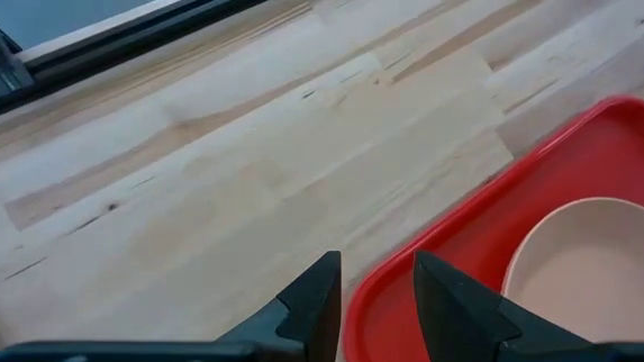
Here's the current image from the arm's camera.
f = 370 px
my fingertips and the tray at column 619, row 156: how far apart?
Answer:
about 44.2 centimeters
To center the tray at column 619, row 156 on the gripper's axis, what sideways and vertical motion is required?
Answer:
30.4 centimeters to the right, then 3.4 centimeters down
